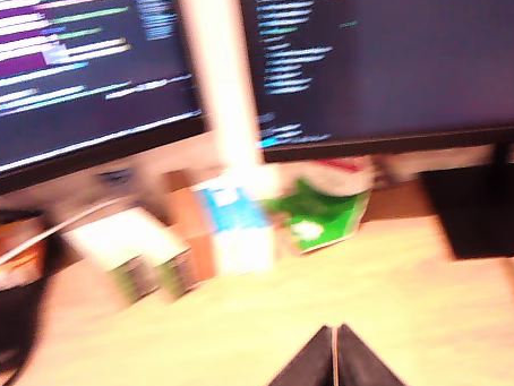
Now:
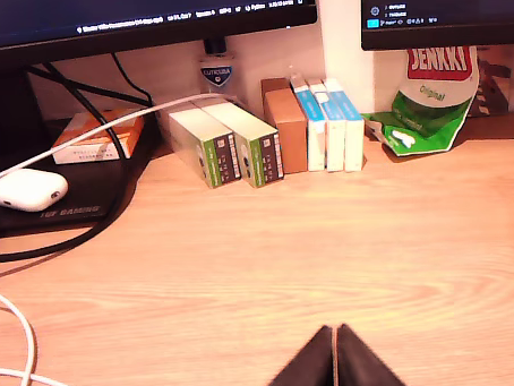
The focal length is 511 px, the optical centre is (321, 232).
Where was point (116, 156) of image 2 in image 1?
[20, 283]
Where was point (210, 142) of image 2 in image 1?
[120, 267]
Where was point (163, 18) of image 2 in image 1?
[55, 152]
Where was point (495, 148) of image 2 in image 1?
[391, 232]
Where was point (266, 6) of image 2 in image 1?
[157, 124]
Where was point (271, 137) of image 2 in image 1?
[181, 256]
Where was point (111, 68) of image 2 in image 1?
hidden
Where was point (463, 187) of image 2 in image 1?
[366, 283]
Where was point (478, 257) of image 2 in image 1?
hidden
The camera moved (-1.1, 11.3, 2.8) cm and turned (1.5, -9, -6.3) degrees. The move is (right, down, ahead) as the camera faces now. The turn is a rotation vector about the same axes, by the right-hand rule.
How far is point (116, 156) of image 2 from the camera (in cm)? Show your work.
Match in image 1: (20, 283)
Lens distortion: small
Corrected for the turn = (20, 283) rotated by (-1.5, 9, 6.3) degrees = (115, 265)
Disparity in y = 265 - 156 = 109 px
Pixels from centre = 265 - 232 = 33 px
Depth = (focal length · move down - pixels from centre · move ahead) / disparity = (511 · 11.3 - 33 · 2.8) / 109 = (5774.3 - 92.4) / 109 = 5681.9 / 109 = 52.1 cm
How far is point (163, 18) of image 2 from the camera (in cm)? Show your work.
Match in image 1: (55, 152)
Lens distortion: small
Corrected for the turn = (55, 152) rotated by (-1.5, 9, 6.3) degrees = (159, 148)
Disparity in y = 148 - 18 = 130 px
Pixels from centre = 148 - 232 = -84 px
Depth = (focal length · move down - pixels from centre · move ahead) / disparity = (511 · 11.3 - (-84) · 2.8) / 130 = (5774.3 - (-235.2)) / 130 = 6009.5 / 130 = 46.2 cm
